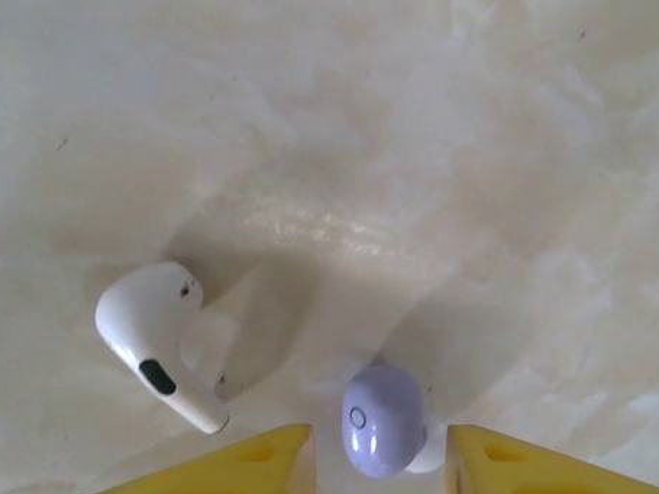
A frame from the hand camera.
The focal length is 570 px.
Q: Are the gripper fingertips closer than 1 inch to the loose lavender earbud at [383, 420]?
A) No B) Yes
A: B)
